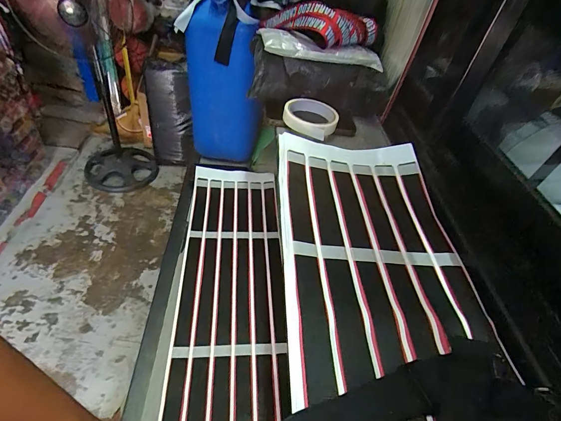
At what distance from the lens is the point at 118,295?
1471 mm

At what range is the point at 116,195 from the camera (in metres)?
1.909

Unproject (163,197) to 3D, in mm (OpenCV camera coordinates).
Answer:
(-701, -77, 1960)

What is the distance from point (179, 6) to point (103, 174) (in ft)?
4.545

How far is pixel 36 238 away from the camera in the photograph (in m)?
1.612

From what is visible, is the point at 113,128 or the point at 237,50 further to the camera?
the point at 113,128

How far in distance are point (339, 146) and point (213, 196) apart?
1.365ft

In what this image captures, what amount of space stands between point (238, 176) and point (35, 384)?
63.2cm

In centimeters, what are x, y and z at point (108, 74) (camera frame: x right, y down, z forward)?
(-121.0, -95.5, 228.6)

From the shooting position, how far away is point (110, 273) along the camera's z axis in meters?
1.541

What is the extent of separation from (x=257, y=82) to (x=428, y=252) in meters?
0.397

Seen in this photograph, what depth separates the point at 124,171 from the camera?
2001mm

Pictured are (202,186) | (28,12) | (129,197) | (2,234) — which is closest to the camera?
(202,186)

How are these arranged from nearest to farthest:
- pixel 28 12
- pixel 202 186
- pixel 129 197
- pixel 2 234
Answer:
1. pixel 202 186
2. pixel 28 12
3. pixel 2 234
4. pixel 129 197

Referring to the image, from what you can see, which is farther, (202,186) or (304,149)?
(202,186)

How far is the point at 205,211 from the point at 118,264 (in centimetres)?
103.0

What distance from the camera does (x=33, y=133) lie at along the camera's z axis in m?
1.804

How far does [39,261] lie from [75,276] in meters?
0.208

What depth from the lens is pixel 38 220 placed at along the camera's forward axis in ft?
5.532

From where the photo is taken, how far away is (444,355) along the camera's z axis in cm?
29.6

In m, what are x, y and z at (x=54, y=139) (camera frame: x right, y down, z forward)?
(-1.575, -0.493, 2.272)

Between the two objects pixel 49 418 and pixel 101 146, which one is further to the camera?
pixel 101 146

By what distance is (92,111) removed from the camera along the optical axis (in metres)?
2.440
